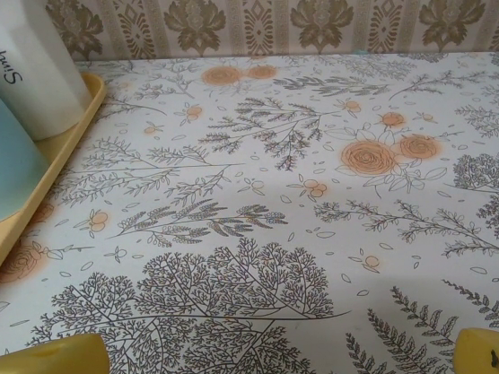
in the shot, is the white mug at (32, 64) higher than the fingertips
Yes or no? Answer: Yes.
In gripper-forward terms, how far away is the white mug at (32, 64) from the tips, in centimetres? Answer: 20.4
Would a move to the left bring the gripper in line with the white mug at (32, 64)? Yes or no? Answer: Yes.
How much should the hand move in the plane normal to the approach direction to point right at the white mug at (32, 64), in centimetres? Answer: left by 17.6 and up by 6.5
